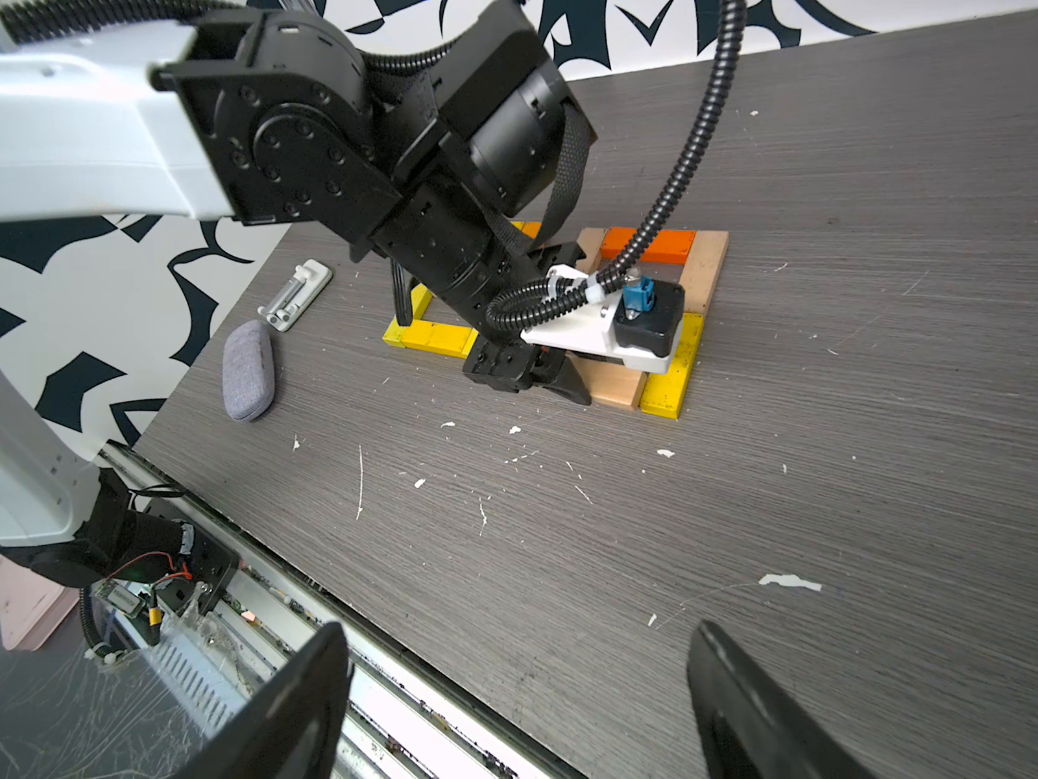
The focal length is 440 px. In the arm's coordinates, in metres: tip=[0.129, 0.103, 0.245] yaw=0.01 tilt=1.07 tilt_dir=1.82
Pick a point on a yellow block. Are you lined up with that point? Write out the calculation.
Yellow block: pixel (667, 387)
Where the gripper would land, going straight down: (673, 669)
Error right in the image ≈ 0.028 m
Error up in the image ≈ 0.182 m
Image right, in the arm's axes = (cos(yaw), sin(yaw)) = (cos(0.01), sin(0.01)) = (1.000, 0.010)
Image up, in the arm's axes = (-sin(yaw), cos(yaw)) = (-0.010, 1.000)
Move = error right × image right + error up × image up = 0.028 × (1.000, 0.010) + 0.182 × (-0.010, 1.000) = (0.026, 0.182) m
New position = tip + move = (0.129, 0.103) + (0.026, 0.182) = (0.155, 0.285) m
Distance to move = √(0.026² + 0.182²) = 0.184 m
Lined up (within 0.02 m)? 0.184 ≥ 0.02, so no
